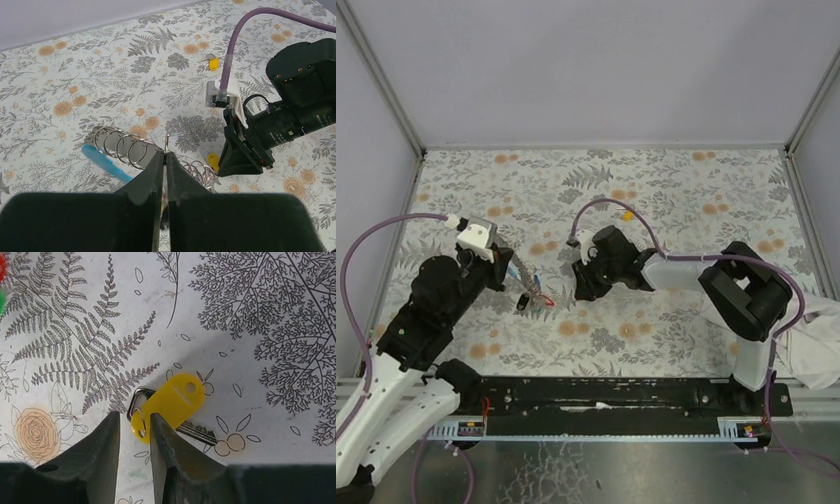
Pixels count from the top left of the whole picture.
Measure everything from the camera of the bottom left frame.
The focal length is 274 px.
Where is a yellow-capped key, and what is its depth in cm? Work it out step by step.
Position in the image: (173, 405)
Endpoints: (137, 438), (198, 379)
Span in the image = √((198 − 137)² + (438 − 379)²) = 85 px
Actual span ≈ 4.7 cm
Distance from the camera = focal length × actual span ÷ span in the image = 274 × 4.7 ÷ 85 = 15.2 cm
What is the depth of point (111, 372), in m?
0.16
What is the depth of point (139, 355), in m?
0.15
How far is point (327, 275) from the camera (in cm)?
11.7
